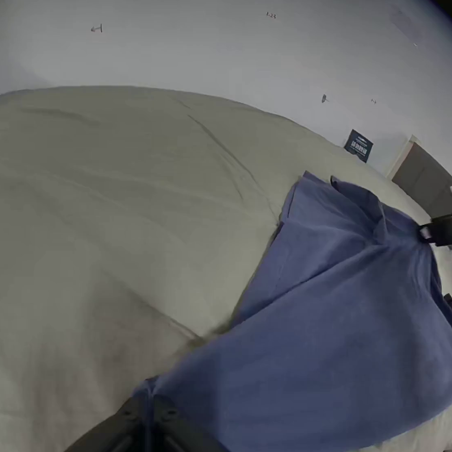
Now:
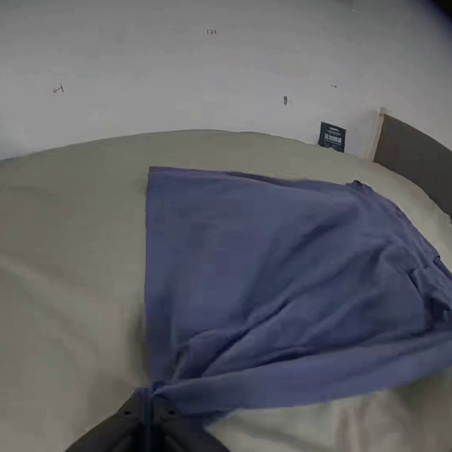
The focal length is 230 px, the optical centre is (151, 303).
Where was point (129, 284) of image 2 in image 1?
[176, 224]
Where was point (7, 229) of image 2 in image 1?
[22, 147]
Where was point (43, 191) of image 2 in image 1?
[67, 119]
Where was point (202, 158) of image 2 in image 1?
[239, 126]
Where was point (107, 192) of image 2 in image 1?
[143, 131]
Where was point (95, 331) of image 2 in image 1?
[135, 267]
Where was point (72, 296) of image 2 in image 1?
[106, 224]
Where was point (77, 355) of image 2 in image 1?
[111, 292]
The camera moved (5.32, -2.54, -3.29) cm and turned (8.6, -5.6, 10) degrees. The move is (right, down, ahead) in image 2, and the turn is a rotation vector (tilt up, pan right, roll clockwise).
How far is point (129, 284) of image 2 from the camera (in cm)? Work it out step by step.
Match in image 1: (176, 224)
Lens distortion: small
Without the rotation = (176, 224) rotated by (-8.6, 5.6, -10) degrees = (187, 255)
Disparity in x = 187 - 129 = 58 px
Pixels from centre = 187 - 151 = 36 px
Depth = (focal length * move right - pixels from centre * move ahead) / disparity = (230 * 5.32 - 36 * (-3.29)) / 58 = (1223.6 - (-118.44)) / 58 = 1342.04 / 58 = 23.1 cm
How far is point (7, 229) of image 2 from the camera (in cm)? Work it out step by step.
Match in image 1: (22, 147)
Lens distortion: too large to triangulate
Depth: about 34.0 cm
